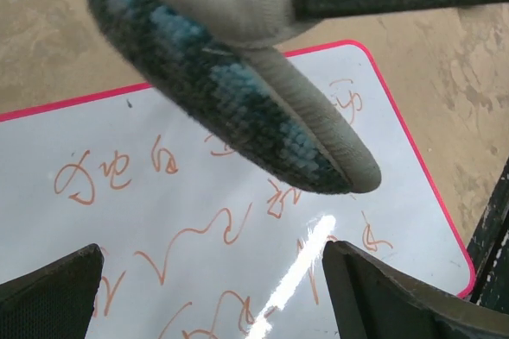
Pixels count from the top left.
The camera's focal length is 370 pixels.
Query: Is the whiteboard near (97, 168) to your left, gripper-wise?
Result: yes
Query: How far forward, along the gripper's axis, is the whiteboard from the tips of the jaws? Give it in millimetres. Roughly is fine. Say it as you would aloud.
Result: one hundred twenty-two millimetres
